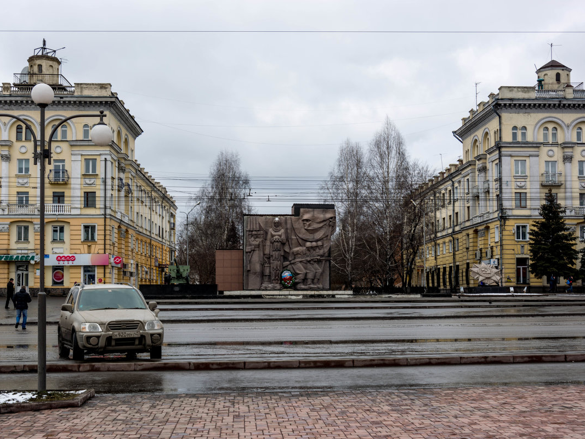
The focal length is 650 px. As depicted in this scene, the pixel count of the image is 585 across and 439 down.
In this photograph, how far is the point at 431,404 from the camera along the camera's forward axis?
28.1ft

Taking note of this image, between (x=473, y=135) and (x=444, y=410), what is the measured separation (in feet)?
230

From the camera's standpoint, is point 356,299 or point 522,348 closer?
point 522,348

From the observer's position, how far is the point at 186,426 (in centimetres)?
742

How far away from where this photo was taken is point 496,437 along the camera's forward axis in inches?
267

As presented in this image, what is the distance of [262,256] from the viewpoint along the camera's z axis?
4803 centimetres

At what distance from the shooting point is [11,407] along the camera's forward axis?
8.35 meters

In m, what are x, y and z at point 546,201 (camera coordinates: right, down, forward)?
(24.50, -1.77, 62.92)

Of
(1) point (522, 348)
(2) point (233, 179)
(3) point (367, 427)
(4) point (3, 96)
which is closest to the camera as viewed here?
(3) point (367, 427)

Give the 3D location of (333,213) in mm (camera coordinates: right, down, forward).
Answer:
(3025, -428, 48595)

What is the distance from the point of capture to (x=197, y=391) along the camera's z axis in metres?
10.0

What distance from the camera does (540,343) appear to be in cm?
1664

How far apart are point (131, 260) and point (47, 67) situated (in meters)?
21.7

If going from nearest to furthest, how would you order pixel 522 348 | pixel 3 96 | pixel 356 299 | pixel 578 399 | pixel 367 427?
1. pixel 367 427
2. pixel 578 399
3. pixel 522 348
4. pixel 356 299
5. pixel 3 96

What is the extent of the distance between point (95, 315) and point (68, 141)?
5089cm

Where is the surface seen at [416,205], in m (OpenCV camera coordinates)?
(11.09, -1.25, 58.35)

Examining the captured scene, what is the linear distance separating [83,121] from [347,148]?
2529 cm

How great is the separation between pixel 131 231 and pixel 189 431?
6727 centimetres

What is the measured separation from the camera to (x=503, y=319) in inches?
1045

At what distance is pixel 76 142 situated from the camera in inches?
2411

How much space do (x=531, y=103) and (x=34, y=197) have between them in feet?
161

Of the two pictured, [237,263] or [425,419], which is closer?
[425,419]

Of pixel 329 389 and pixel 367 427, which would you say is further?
pixel 329 389
